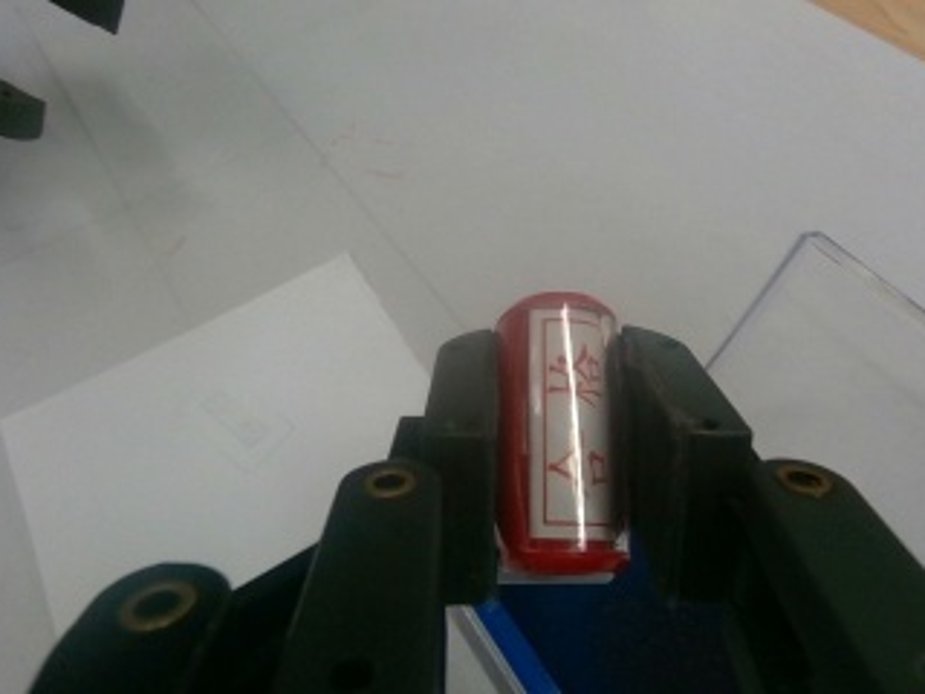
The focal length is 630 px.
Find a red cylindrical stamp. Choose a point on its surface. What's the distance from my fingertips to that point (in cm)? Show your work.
Where the fingertips would meet: pixel (551, 382), depth ≈ 11.2 cm
Red cylindrical stamp: pixel (559, 519), depth ≈ 8.6 cm
Ahead = object depth - fingertip depth = 8.6 - 11.2 = -2.6 cm
Right of the fingertips ≈ -0.1 cm
Down from the fingertips ≈ 1.7 cm
Distance = √(ahead² + right² + down²) = √((-2.6)² + (-0.1)² + 1.7²) = 3.1 cm
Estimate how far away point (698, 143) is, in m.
0.31
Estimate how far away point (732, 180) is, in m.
0.30
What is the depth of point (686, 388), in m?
0.08
